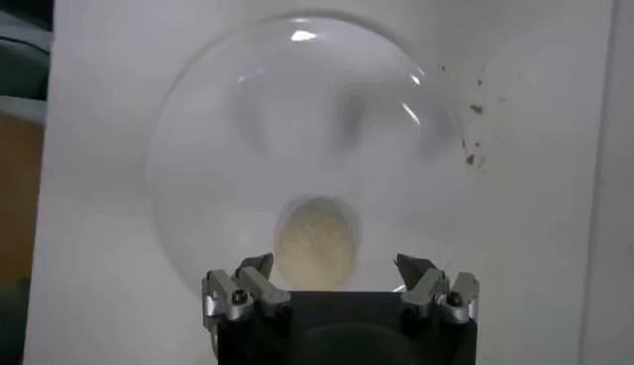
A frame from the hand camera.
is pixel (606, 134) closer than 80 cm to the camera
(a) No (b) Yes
b
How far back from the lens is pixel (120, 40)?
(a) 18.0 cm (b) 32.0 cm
b
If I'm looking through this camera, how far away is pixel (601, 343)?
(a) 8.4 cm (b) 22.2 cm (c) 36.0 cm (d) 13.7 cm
c
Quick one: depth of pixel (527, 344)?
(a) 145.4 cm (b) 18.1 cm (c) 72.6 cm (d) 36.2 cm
d
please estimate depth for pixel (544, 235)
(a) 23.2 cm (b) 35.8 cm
b
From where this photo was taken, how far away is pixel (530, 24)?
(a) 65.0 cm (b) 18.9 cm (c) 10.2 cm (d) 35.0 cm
d
